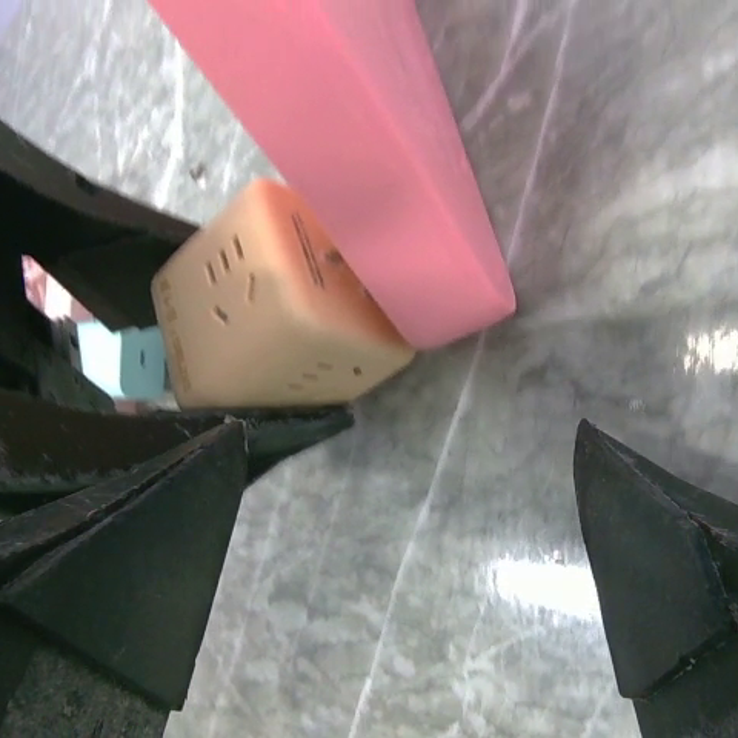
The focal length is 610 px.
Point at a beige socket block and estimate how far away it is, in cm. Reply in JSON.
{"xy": [269, 323], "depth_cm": 16.0}
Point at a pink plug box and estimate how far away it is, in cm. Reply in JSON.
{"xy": [331, 83], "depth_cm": 12.4}
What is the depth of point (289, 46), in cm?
11.8
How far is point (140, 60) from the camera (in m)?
0.391
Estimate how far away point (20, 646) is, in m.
0.070
